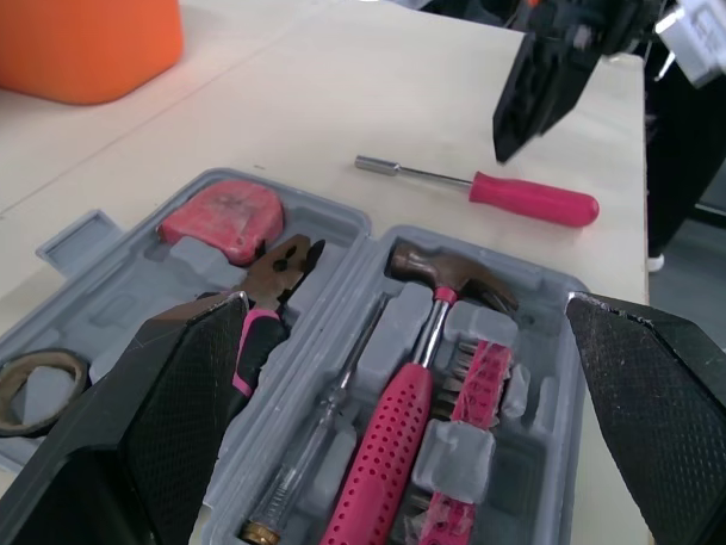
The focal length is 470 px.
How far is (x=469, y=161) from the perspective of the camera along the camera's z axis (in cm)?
37.6

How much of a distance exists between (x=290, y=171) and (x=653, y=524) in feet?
1.042

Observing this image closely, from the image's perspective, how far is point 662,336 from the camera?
0.071 m

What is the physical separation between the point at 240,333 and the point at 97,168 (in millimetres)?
305

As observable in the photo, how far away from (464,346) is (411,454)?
6.3cm

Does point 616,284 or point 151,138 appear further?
point 151,138

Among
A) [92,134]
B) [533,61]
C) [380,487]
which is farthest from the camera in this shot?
[92,134]

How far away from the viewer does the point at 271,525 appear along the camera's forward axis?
171 mm

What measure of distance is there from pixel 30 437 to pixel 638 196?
1.358ft

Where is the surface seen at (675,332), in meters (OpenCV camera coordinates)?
(0.049, 0.009, 0.072)

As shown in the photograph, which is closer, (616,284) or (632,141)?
(616,284)

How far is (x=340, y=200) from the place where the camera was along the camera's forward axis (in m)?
0.329

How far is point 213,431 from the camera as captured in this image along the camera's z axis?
0.081 m

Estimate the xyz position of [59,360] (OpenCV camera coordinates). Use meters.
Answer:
(-0.140, 0.041, 0.215)

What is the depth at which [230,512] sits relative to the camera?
167 mm

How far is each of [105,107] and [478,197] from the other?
1.063ft

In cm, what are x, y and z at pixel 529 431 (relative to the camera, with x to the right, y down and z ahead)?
(7.4, 7.0, 20.6)

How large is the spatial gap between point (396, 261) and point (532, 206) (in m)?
0.122

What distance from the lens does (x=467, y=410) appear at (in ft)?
0.674

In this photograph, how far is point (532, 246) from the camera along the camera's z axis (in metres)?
0.311

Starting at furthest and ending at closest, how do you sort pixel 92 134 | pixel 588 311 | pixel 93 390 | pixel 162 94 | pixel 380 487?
pixel 162 94
pixel 92 134
pixel 380 487
pixel 588 311
pixel 93 390

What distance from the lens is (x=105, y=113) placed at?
0.393m
